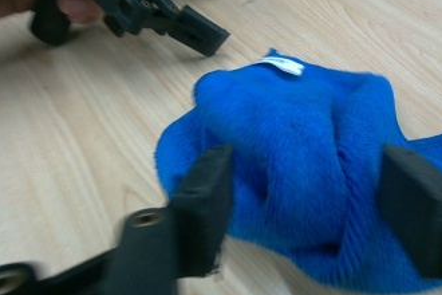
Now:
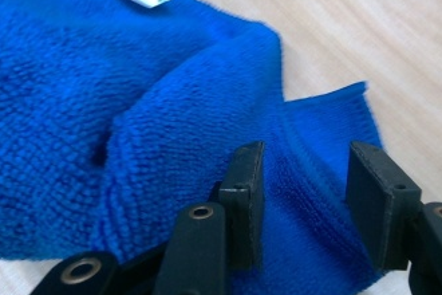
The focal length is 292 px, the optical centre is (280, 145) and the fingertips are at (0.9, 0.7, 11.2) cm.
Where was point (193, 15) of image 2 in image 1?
[313, 75]
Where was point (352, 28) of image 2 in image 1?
[438, 89]
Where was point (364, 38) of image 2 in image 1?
out of view
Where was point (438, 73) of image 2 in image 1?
out of view
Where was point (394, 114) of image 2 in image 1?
out of view
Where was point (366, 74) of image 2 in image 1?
out of view
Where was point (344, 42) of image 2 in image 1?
[434, 99]
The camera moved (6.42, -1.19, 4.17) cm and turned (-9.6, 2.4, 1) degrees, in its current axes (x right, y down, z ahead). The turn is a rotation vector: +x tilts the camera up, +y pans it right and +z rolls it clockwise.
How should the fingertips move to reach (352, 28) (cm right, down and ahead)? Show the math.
In image 1: (438, 89)
Lens distortion: small
Without the rotation = (438, 89) rotated by (9.6, -2.4, -1) degrees = (428, 35)
Disparity in x = 428 - 352 = 76 px
Pixels from centre = 428 - 280 = 148 px
Depth = (focal length * move right - pixels from centre * move ahead) / disparity = (292 * 6.42 - 148 * 4.17) / 76 = (1874.64 - 617.16) / 76 = 1257.48 / 76 = 16.5 cm
Right of the camera = (x - centre x) * depth / focal length = (352 - 280) * 16.5 / 292 = 4.1 cm
Down from the camera = (y - centre y) * depth / focal length = (28 - 145) * 16.5 / 292 = -6.6 cm
From the fingertips = (right, down, depth) - fingertips = (4.1, -6.6, 16.5) - (0.9, 0.7, 11.2) = (3.2, -7.3, 5.3) cm
Is that point where the fingertips would close? no
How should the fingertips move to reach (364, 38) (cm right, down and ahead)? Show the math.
In image 1: out of view, so can't triangulate
Estimated depth: about 16.1 cm
Right of the camera = (x - centre x) * depth / focal length = (364 - 280) * 16.1 / 292 = 4.6 cm
Down from the camera = (y - centre y) * depth / focal length = (38 - 145) * 16.1 / 292 = -5.9 cm
From the fingertips = (right, down, depth) - fingertips = (4.6, -5.9, 16.1) - (0.9, 0.7, 11.2) = (3.7, -6.6, 4.9) cm
Is that point where the fingertips would close? no
